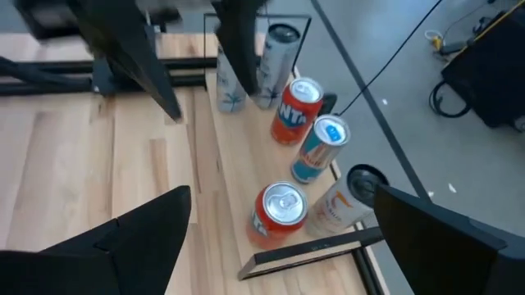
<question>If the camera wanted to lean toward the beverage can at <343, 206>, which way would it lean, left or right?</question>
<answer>Right.</answer>
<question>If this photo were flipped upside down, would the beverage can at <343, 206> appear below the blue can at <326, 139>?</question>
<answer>No.</answer>
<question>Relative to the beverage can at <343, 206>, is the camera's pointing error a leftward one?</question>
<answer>Yes.</answer>
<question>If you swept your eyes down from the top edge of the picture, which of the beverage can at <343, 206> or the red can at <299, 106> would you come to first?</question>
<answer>The red can.</answer>
